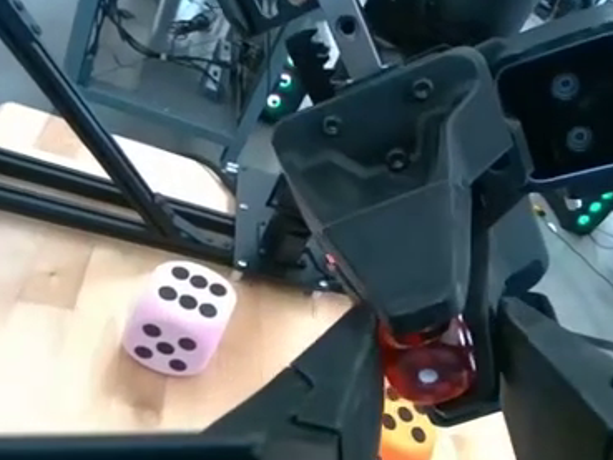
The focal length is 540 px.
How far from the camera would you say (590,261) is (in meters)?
3.290

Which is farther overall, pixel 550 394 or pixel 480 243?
pixel 480 243

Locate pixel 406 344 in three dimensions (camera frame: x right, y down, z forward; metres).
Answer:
(0.019, 0.022, 0.100)

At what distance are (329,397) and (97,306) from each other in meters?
0.541

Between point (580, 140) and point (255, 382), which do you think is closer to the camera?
point (580, 140)

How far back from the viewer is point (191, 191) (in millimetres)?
743

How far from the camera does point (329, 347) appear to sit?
0.269 feet

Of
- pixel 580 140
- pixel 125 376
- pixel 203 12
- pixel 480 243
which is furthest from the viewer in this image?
pixel 203 12

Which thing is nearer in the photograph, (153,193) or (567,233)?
(153,193)

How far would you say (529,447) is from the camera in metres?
0.081

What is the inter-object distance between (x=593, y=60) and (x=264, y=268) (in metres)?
0.547

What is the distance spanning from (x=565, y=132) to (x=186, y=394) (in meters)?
0.455

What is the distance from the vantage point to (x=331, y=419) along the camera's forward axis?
62 mm

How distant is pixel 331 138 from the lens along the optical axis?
148mm

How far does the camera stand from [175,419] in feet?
1.676

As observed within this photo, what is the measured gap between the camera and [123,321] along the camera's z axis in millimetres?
566

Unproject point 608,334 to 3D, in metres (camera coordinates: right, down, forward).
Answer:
(1.635, 0.570, 2.709)

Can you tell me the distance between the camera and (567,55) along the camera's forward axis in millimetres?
160

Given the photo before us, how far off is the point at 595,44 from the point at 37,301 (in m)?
0.529

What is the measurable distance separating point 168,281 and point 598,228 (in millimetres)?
3936

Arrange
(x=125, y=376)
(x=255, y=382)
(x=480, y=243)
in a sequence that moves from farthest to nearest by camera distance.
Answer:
(x=255, y=382), (x=125, y=376), (x=480, y=243)

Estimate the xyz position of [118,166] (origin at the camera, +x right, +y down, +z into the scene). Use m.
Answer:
(-0.185, -0.064, 0.579)

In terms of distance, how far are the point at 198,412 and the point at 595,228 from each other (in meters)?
3.739
